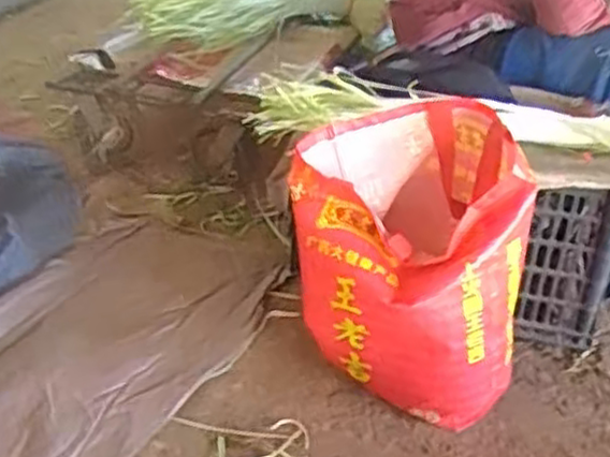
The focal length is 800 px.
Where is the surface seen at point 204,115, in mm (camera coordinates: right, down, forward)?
(-202, -228, 1601)

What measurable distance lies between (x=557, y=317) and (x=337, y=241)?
1.458ft

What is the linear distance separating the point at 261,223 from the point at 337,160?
0.458 meters

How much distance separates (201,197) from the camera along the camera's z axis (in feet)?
5.410

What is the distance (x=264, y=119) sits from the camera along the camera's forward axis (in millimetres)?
1285

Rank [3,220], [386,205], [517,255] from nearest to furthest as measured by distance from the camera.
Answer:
[517,255] < [386,205] < [3,220]

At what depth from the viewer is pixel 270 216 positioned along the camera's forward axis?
1547mm

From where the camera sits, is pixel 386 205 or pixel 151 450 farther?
pixel 386 205

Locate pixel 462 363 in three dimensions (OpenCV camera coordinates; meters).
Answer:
(0.209, 0.179, 1.061)

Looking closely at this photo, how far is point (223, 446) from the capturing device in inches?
41.26

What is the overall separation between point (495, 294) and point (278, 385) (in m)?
0.347

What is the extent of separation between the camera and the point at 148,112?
1634 millimetres

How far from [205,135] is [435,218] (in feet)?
2.054

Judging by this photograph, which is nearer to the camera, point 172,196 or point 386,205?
point 386,205

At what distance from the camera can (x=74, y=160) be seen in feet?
5.684

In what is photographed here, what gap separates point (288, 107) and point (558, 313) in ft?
1.779

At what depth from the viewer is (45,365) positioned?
1.135 meters

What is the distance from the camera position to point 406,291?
3.315 ft

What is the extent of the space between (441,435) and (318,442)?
6.84 inches

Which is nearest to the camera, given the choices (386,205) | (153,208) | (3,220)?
(386,205)

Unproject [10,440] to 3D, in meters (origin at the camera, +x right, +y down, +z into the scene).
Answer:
(-0.381, 0.274, 1.028)

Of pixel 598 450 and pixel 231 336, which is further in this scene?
pixel 231 336

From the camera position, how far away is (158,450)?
104.2 cm
